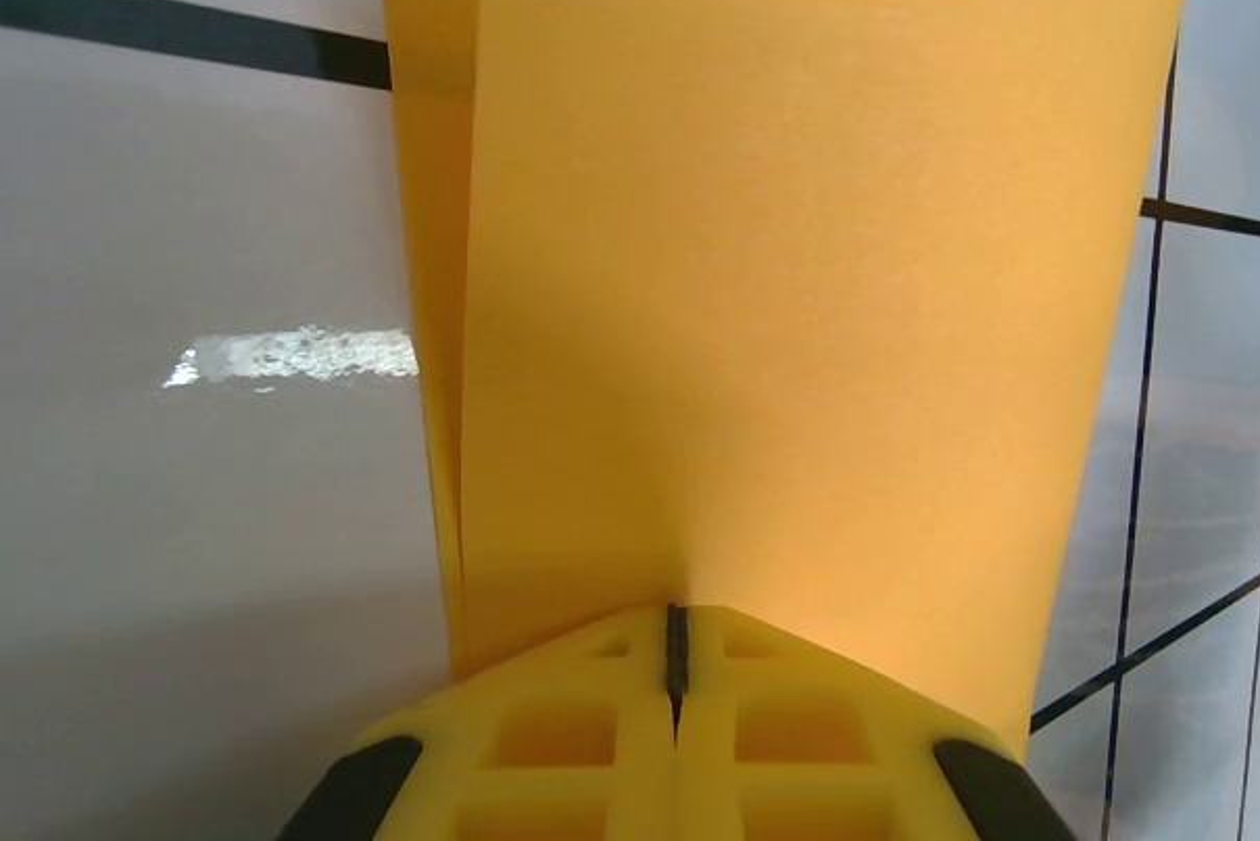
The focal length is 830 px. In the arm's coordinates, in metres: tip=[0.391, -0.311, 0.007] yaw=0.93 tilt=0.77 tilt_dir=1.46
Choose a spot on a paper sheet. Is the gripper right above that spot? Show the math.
Paper sheet: pixel (712, 382)
Spot straight below the gripper: (661, 637)
Error right in the picture ≈ 0.002 m
Error up in the picture ≈ 0.030 m
Picture right, in the arm's axes = (cos(yaw), sin(yaw)) = (cos(0.93), sin(0.93)) = (0.598, 0.802)
Picture up, in the arm's axes = (-sin(yaw), cos(yaw)) = (-0.802, 0.598)
Move = error right × picture right + error up × picture up = 0.002 × (0.598, 0.802) + 0.030 × (-0.802, 0.598) = (-0.023, 0.020) m
New position = tip + move = (0.391, -0.311) + (-0.023, 0.020) = (0.368, -0.291) m
Distance to move = √((-0.023)² + 0.020²) = 0.030 m
Lined up (within 0.02 m)? 0.030 ≥ 0.02, so no
